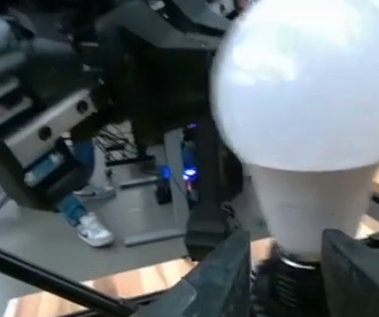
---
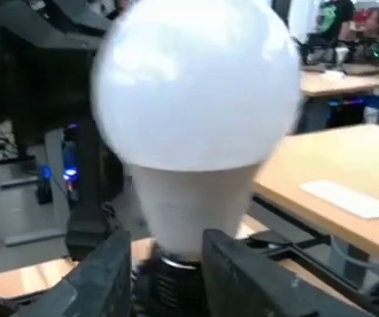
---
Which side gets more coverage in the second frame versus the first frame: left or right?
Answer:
right
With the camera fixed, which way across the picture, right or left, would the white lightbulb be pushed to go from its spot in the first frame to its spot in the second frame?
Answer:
left
